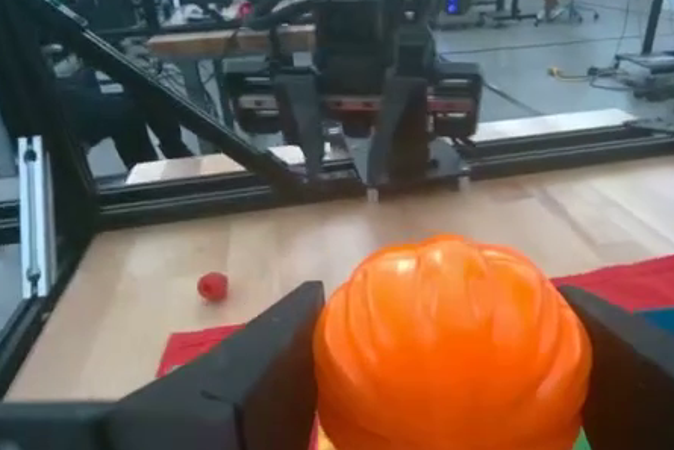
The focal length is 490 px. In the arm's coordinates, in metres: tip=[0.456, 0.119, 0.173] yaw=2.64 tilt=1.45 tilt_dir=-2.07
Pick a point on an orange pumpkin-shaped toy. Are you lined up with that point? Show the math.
Orange pumpkin-shaped toy: pixel (453, 358)
Going straight down, the gripper lands at: (437, 318)
Offset right in the image ≈ 0.001 m
Offset up in the image ≈ -0.028 m
Image right, in the arm's axes = (cos(yaw), sin(yaw)) = (cos(2.64), sin(2.64)) = (-0.877, 0.481)
Image up, in the arm's axes = (-sin(yaw), cos(yaw)) = (-0.481, -0.877)
Move = offset right × image right + offset up × image up = 0.001 × (-0.877, 0.481) + (-0.028) × (-0.481, -0.877) = (0.013, 0.025) m
New position = tip + move = (0.456, 0.119) + (0.013, 0.025) = (0.469, 0.144) m
Distance to move = √(0.013² + 0.025²) = 0.028 m
Lined up (within 0.02 m)? 0.028 ≥ 0.02, so no
